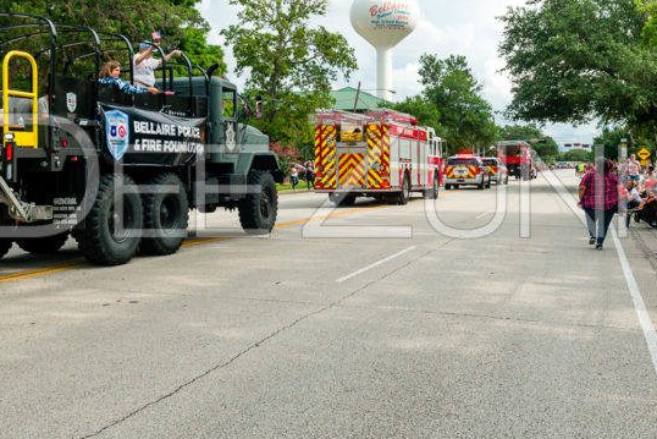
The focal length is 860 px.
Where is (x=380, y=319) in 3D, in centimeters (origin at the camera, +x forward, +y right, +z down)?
(803, 48, 91)

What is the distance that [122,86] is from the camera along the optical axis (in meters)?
11.3

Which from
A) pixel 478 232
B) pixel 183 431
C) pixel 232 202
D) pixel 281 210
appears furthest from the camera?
pixel 281 210

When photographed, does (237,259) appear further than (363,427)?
Yes

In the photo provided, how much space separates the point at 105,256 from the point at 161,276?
39.1 inches

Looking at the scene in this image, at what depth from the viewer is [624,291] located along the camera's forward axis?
33.3ft

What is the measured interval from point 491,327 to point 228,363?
2.65 meters

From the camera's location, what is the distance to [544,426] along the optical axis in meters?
4.99

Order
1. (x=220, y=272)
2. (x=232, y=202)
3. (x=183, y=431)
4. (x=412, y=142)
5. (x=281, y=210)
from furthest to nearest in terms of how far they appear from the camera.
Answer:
(x=412, y=142) > (x=281, y=210) > (x=232, y=202) > (x=220, y=272) > (x=183, y=431)

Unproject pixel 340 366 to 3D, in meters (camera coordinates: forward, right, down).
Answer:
(6.27, 0.08, 1.04)

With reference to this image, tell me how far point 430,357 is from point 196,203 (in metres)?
7.63

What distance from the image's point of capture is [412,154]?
3094 centimetres

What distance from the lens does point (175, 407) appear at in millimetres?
5229

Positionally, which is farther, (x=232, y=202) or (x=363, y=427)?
(x=232, y=202)

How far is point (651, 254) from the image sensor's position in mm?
14546

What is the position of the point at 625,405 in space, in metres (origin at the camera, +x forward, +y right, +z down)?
(5.42, 1.82, 1.13)

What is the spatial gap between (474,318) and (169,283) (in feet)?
12.1

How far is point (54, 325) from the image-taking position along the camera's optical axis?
7524 millimetres

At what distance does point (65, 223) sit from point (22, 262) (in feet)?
5.84

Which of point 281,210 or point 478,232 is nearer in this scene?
point 478,232

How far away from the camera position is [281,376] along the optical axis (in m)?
5.97

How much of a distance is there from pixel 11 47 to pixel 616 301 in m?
9.21

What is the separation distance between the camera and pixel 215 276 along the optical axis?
10532 mm
